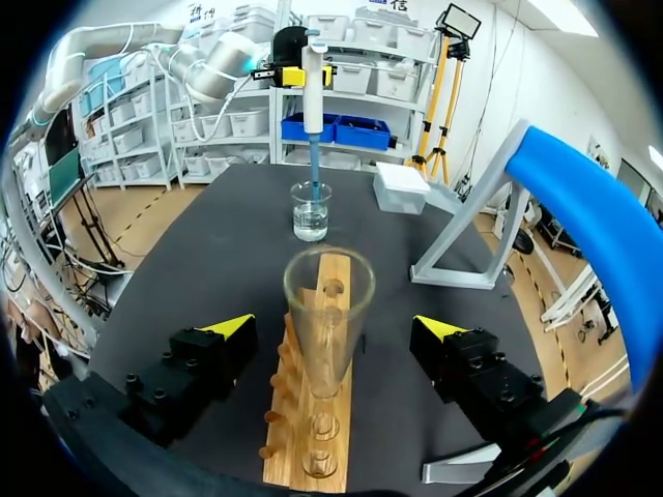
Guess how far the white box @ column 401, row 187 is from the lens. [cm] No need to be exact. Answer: 42 cm.
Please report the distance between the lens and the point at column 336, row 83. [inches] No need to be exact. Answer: 50 in.
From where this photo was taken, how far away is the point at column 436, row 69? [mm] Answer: 1078 mm.
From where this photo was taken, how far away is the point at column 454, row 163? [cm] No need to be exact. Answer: 208 cm.
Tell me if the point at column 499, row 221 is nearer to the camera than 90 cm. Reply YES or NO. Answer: NO.
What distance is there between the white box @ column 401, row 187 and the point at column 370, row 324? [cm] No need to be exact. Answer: 28 cm.
